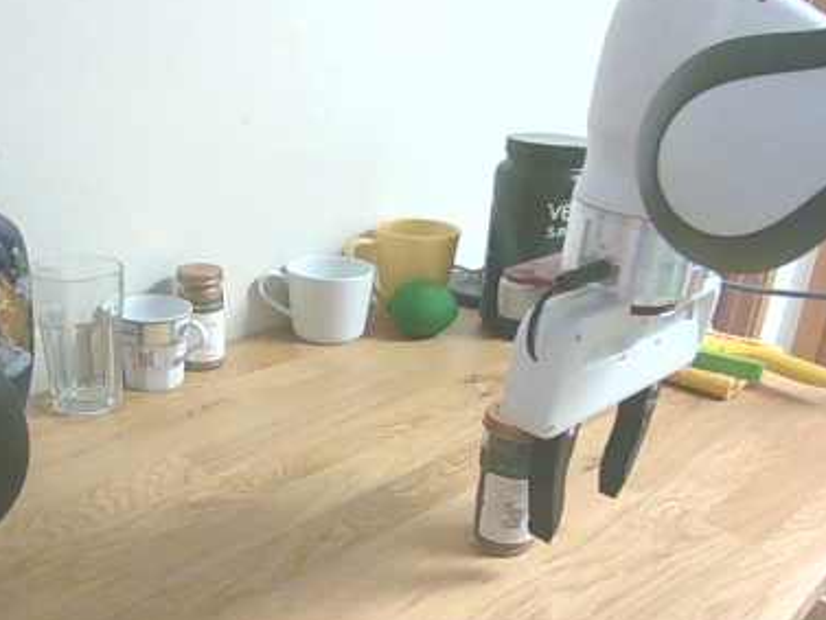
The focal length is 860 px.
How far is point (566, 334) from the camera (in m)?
0.480
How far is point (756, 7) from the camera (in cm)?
43.2
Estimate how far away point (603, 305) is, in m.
0.497
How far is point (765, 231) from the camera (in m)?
0.360
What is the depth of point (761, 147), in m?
0.347
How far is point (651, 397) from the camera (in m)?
0.611
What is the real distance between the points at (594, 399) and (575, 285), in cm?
7.7
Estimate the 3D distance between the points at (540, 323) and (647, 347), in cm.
11.6
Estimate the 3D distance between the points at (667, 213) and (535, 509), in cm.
25.8
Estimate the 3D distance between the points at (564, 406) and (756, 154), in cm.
19.2
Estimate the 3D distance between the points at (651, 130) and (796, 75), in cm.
6.1
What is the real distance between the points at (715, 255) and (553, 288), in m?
0.107
